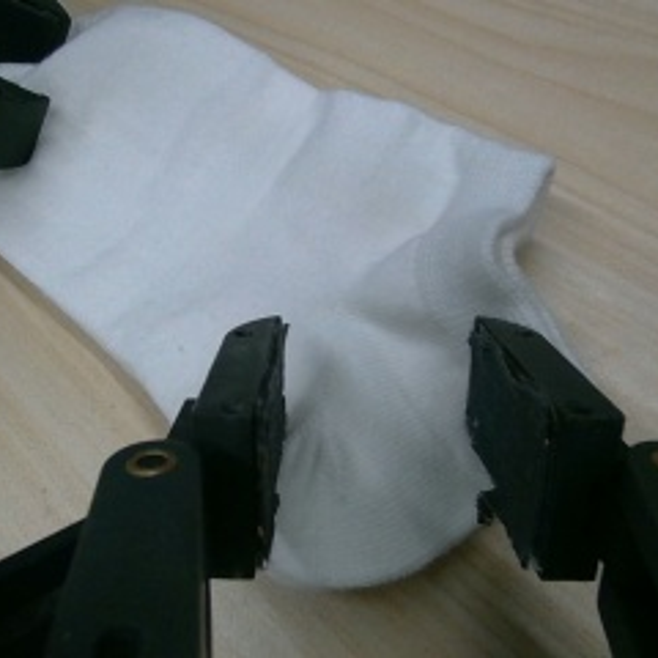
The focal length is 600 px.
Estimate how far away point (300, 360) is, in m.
0.102
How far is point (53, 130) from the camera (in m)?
0.153
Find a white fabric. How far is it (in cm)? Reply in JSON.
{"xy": [231, 196], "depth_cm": 13.2}
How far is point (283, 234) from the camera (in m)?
0.121
